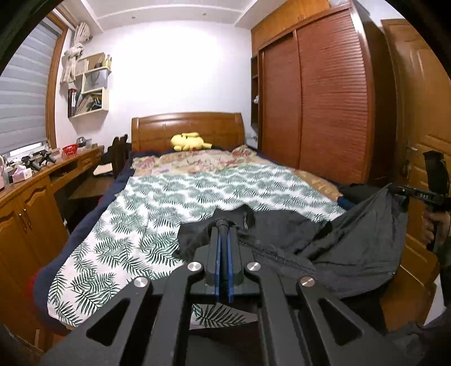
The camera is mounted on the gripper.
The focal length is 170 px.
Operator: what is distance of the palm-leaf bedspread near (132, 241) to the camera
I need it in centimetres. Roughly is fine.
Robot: About 53 centimetres.
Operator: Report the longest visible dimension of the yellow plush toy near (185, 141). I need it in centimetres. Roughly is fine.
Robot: About 38 centimetres.
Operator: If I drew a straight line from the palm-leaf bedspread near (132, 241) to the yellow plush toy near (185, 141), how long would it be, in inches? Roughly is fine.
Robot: About 60 inches.
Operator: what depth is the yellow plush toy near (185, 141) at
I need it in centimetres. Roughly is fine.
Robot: About 188 centimetres.
